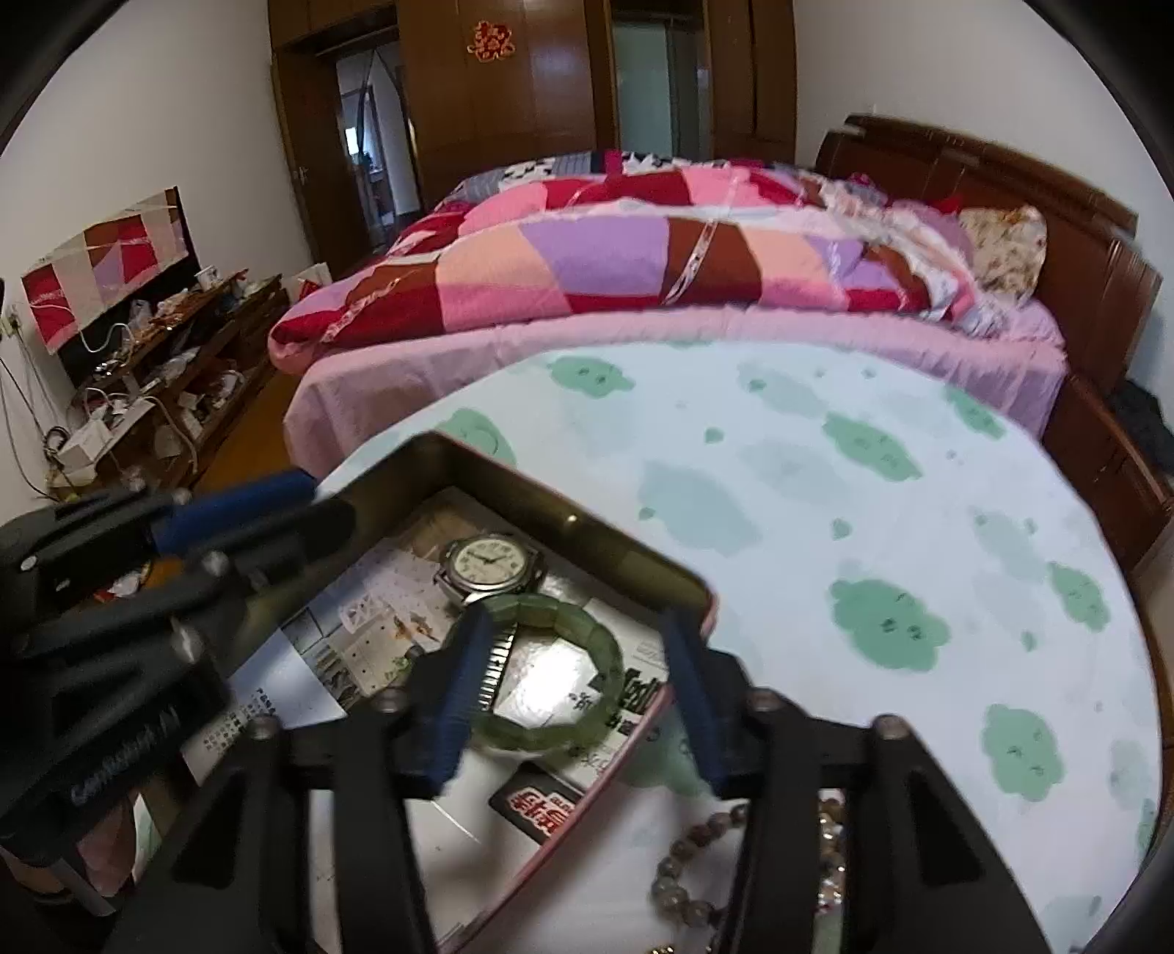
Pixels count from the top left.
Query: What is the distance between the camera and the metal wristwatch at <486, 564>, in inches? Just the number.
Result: 7.1
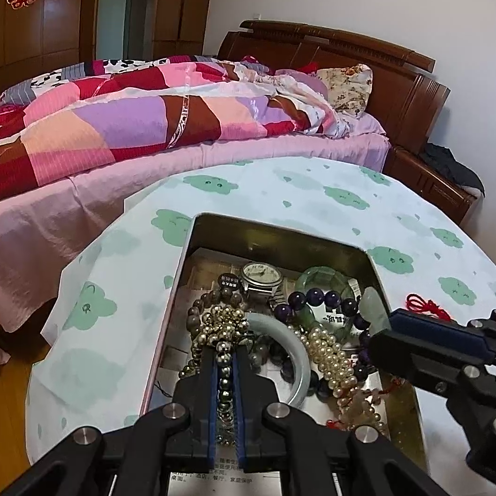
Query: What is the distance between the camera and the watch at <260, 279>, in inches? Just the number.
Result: 8.5
